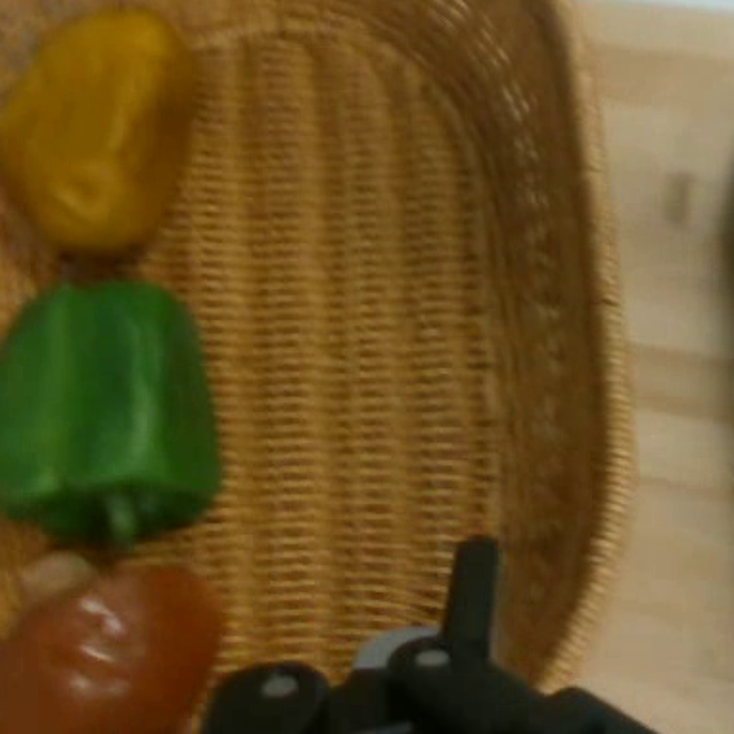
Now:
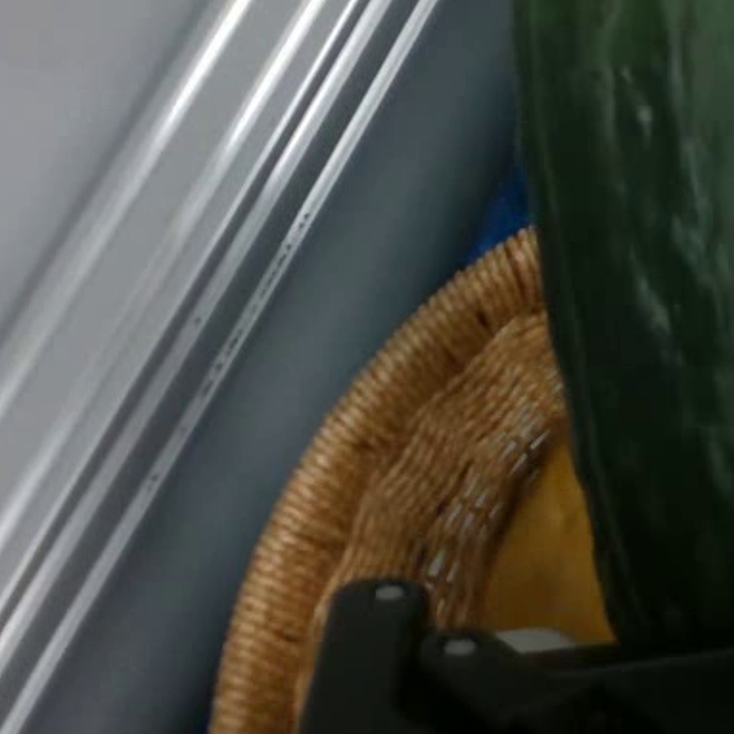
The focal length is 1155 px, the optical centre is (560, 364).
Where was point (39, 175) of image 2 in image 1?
out of view
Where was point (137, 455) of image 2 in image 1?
out of view
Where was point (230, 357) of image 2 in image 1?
out of view
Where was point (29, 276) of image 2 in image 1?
out of view
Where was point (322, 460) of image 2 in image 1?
out of view
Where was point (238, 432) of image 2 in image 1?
out of view
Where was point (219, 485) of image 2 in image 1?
out of view
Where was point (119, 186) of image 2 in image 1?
out of view
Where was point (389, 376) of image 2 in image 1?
out of view
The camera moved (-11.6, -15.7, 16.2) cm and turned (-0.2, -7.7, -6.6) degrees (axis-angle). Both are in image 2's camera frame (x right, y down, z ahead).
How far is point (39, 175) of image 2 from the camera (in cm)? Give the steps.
Match in image 1: out of view, so can't triangulate
Estimated depth ≈ 42.3 cm
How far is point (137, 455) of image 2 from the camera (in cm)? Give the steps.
Match in image 1: out of view, so can't triangulate
Estimated depth ≈ 44.4 cm
